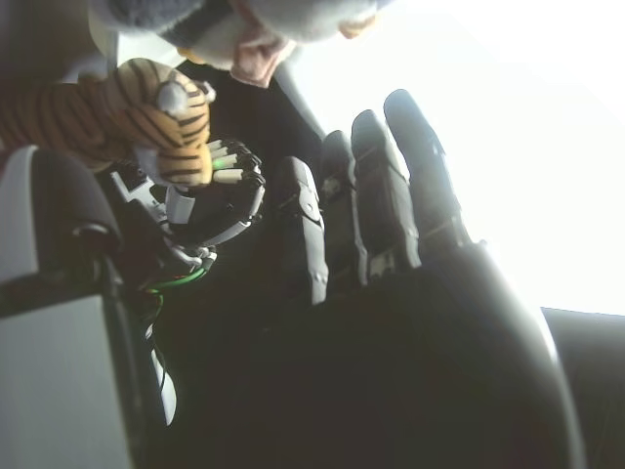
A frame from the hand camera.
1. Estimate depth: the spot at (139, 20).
roughly 15.0 centimeters
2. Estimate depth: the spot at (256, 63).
roughly 23.0 centimeters
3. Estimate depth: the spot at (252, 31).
roughly 20.9 centimeters
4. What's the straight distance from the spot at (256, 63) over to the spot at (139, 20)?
roughly 9.2 centimeters
